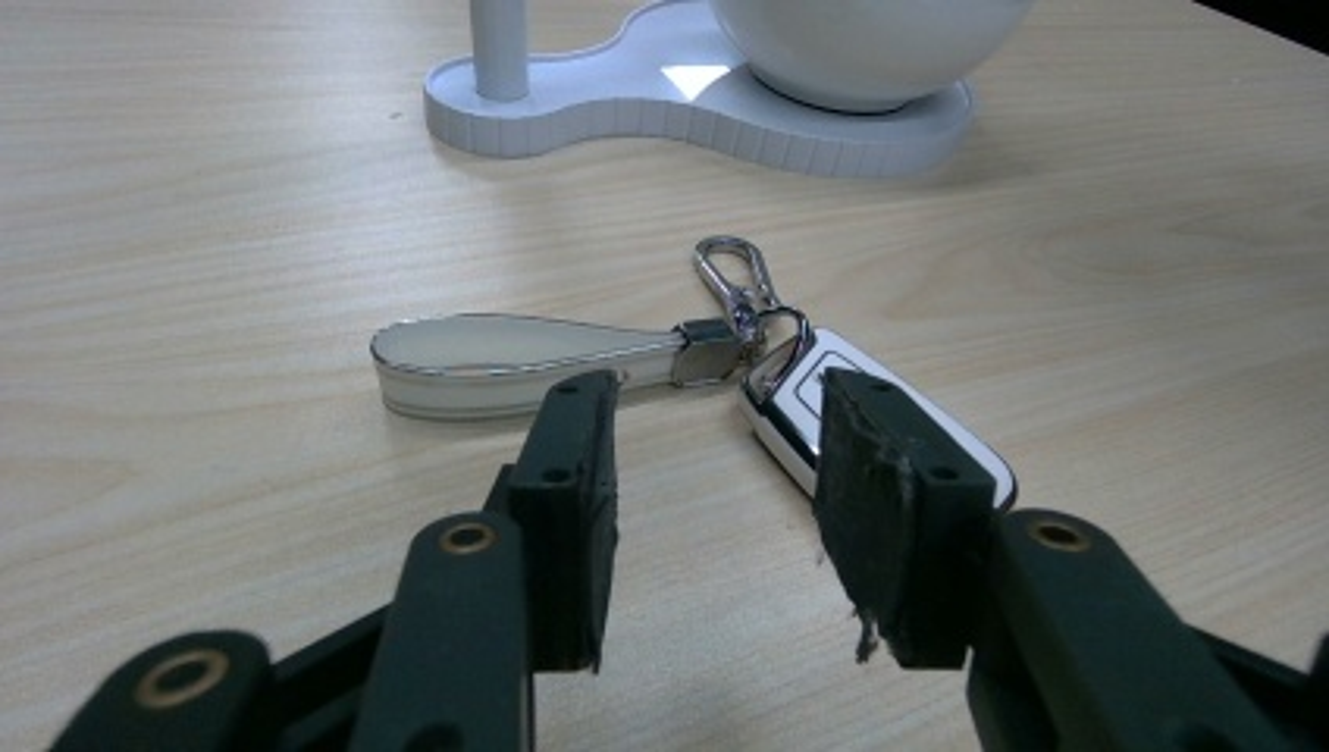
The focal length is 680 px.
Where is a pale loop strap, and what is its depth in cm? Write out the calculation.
Location: (471, 368)
Edges: (377, 366), (675, 366)
Apparent size = 675 - 377 = 298 px
Real size ≈ 7.0 cm
Depth = focal length * real size / apparent size = 680 * 7.0 / 298 = 16.0 cm
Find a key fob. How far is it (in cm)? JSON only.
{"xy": [782, 386], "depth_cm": 16.4}
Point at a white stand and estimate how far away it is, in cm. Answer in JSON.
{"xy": [666, 86], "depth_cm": 27.2}
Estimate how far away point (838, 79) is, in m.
0.258
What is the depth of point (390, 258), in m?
0.200
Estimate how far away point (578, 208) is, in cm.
23.1
